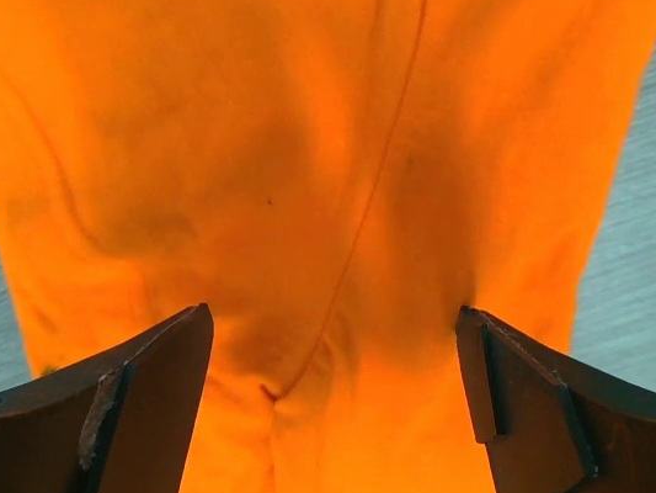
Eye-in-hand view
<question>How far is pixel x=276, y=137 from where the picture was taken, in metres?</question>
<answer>0.150 m</answer>
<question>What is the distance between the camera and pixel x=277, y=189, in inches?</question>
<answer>6.1 in</answer>
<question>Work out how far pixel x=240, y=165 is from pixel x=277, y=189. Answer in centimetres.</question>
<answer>1.3 cm</answer>
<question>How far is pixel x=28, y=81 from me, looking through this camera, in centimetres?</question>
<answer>15.2 cm</answer>
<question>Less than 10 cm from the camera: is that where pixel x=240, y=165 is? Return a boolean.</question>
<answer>false</answer>
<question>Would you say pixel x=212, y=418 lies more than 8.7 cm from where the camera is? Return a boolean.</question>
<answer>true</answer>
